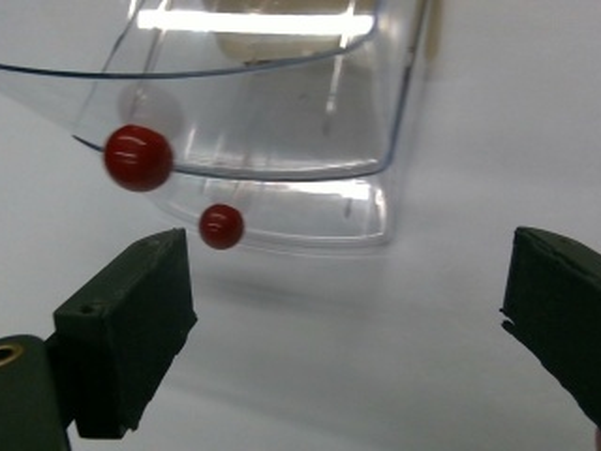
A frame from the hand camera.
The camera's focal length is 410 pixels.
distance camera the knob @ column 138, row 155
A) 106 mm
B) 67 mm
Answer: A
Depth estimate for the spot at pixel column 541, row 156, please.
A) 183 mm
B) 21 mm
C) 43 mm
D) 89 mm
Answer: A
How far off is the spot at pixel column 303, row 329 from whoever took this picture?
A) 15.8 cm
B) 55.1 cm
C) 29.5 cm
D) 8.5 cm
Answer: A
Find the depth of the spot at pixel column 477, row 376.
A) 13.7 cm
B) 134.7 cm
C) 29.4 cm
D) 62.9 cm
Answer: A
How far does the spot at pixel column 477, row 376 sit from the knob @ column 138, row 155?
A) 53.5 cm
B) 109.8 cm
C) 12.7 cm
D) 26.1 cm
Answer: C
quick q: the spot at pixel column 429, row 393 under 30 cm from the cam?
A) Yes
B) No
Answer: A
